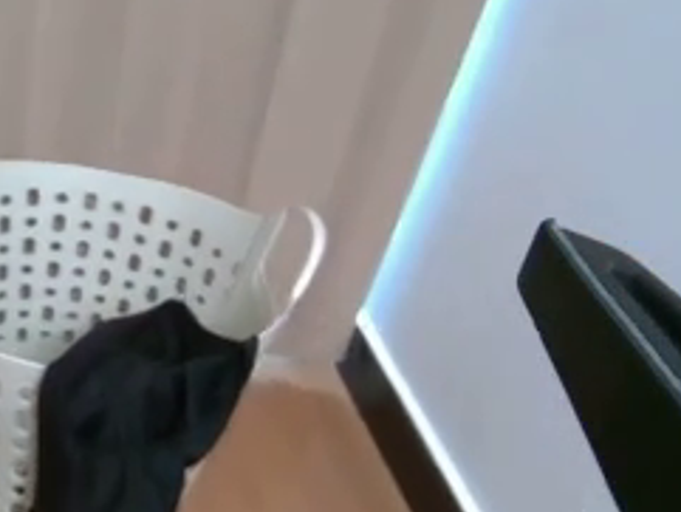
<question>Estimate the camera's range to point x=111, y=417. I need it in inches. No need to be exact.</question>
<answer>30 in</answer>
<question>Which is farther from the spot the photo was taken from, point x=543, y=148 or point x=388, y=439?</question>
<answer>point x=388, y=439</answer>
<question>depth of point x=86, y=18
I need it in inches. No need to be exact.</question>
<answer>38 in</answer>
